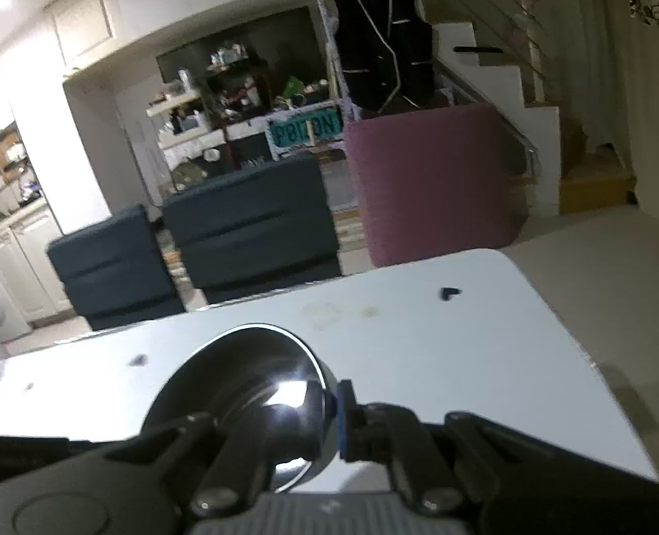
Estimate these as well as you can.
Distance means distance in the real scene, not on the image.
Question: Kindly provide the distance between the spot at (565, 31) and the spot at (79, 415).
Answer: About 2.73 m apart.

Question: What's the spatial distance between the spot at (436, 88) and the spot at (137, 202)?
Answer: 1.79 m or so.

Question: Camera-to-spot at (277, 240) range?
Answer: I'd say 0.82 m.

